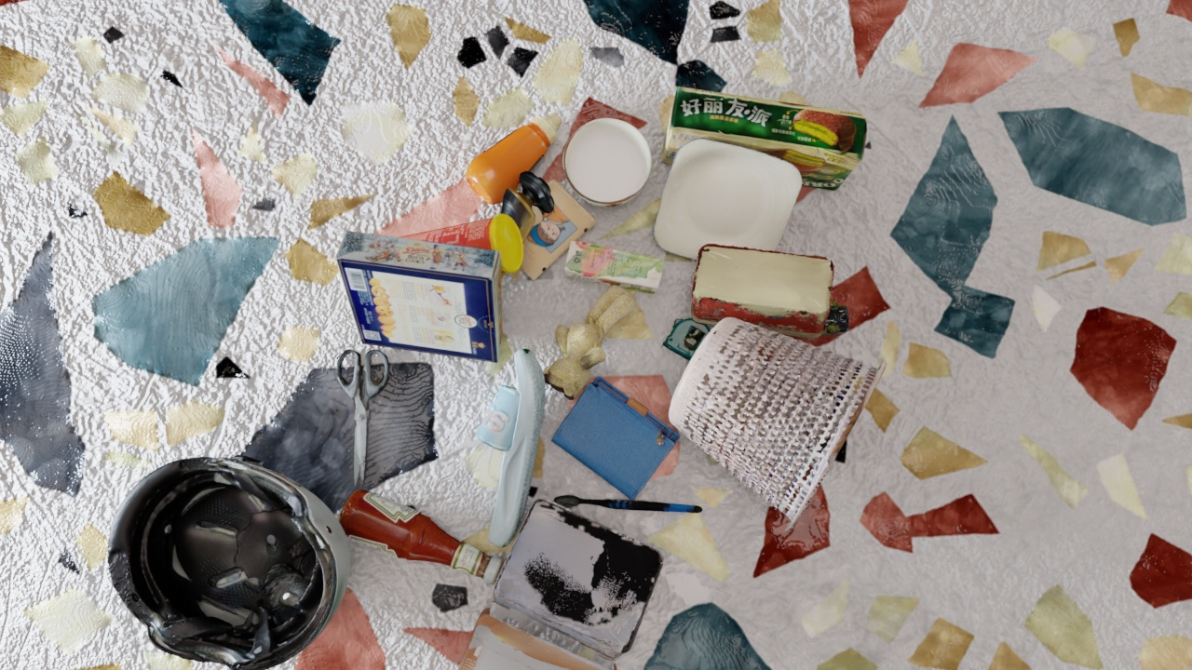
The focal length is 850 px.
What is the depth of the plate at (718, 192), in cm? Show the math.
Edge pixels: (661, 197), (797, 197)
True span ≈ 17.4 cm
Span in pixels = 797 - 661 = 136 px
Depth = focal length * true span / span in pixels = 850 * 17.4 / 136 = 108.7 cm
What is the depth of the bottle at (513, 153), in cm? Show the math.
Edge pixels: (474, 192), (556, 114)
True span ≈ 14.8 cm
Span in pixels = sqrt((556 - 474)^2 + (192 - 114)^2) = 113 px
Depth = focal length * true span / span in pixels = 850 * 14.8 / 113 = 111.3 cm
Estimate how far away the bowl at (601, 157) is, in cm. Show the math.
Edge pixels: (562, 160), (652, 160)
True span ≈ 11.7 cm
Span in pixels = 652 - 562 = 90 px
Depth = focal length * true span / span in pixels = 850 * 11.7 / 90 = 110.5 cm
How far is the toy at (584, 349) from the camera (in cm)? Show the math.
Edge pixels: (624, 287), (552, 386)
True span ≈ 15.5 cm
Span in pixels = sqrt((624 - 552)^2 + (386 - 287)^2) = 122 px
Depth = focal length * true span / span in pixels = 850 * 15.5 / 122 = 108.0 cm
